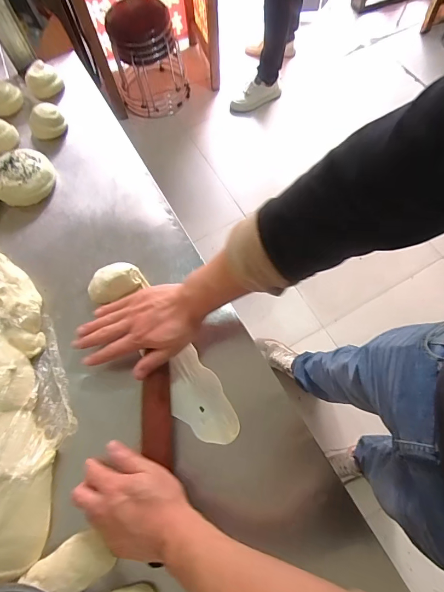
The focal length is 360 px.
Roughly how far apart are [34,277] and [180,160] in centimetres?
140.0

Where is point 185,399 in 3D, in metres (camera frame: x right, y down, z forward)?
(-0.053, 0.151, 0.530)

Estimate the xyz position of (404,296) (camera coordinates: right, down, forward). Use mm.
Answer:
(706, 1, 1399)

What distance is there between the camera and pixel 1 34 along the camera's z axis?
720 millimetres

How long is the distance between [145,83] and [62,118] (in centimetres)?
125.4

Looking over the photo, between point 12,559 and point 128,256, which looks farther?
point 128,256

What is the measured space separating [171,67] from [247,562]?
219.4 centimetres

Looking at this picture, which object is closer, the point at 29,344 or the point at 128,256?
the point at 29,344

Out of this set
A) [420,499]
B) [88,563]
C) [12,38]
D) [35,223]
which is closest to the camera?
[88,563]

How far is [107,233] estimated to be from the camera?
2.095 feet

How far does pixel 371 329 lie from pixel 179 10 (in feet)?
6.173

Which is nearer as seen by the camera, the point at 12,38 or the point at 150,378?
the point at 150,378

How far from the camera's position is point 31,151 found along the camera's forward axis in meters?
0.658

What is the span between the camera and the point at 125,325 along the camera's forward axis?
1.677 feet

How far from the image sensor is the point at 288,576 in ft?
1.009

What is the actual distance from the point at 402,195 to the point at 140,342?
0.361m

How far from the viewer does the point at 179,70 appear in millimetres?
1928

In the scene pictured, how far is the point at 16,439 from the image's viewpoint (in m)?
0.492

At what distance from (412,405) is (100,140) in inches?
28.51

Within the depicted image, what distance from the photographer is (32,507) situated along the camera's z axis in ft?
1.577

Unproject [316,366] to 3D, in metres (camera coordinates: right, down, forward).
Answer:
(0.296, 0.221, 1.136)

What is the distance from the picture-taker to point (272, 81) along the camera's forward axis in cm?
188.0

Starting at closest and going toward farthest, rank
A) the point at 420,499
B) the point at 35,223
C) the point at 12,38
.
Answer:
the point at 420,499
the point at 35,223
the point at 12,38
